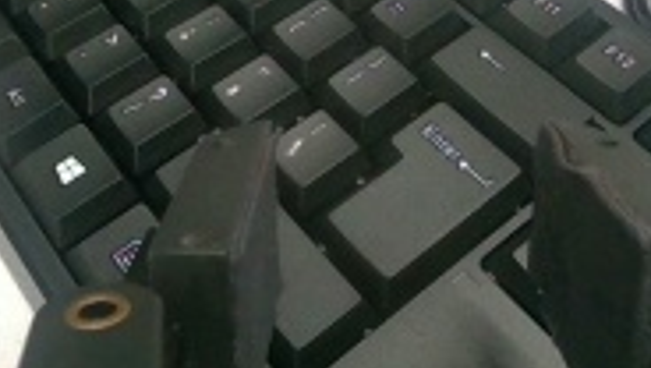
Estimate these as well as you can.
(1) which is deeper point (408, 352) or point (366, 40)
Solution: point (366, 40)
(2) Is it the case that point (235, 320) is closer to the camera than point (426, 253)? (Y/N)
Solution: Y.
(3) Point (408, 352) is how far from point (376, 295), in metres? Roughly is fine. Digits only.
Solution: 0.01
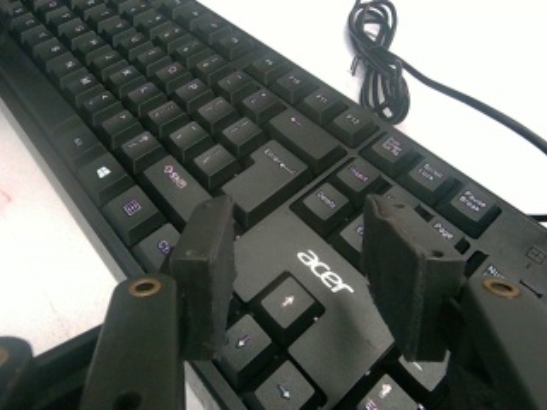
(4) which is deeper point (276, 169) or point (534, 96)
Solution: point (534, 96)
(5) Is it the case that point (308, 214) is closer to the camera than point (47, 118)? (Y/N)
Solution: Y.
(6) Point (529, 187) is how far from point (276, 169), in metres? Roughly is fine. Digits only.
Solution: 0.12
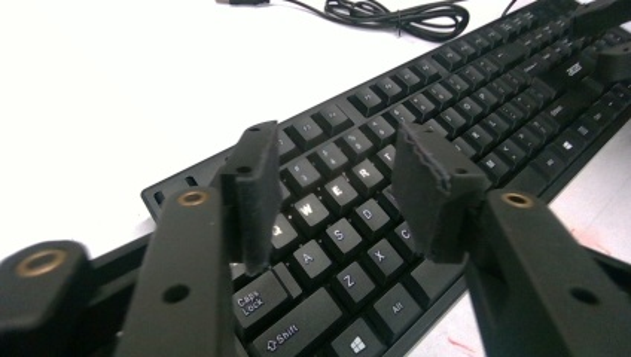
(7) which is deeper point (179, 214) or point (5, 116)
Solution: point (5, 116)
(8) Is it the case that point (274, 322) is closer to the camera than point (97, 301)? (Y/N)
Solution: N.
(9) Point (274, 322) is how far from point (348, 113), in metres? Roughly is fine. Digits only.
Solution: 0.12
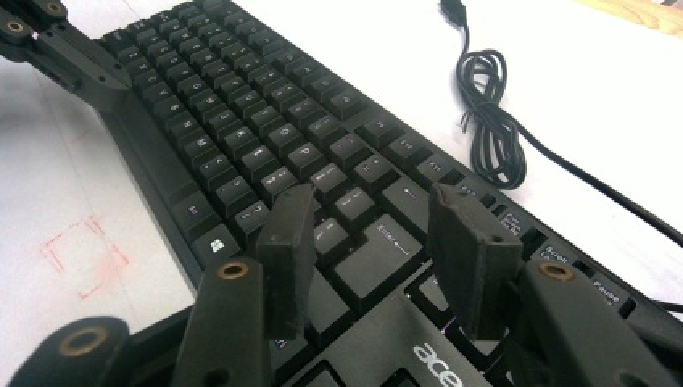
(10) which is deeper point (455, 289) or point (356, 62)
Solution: point (356, 62)
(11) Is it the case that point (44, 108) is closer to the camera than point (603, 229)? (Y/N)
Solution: N.
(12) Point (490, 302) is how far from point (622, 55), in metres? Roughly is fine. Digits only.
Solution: 0.27
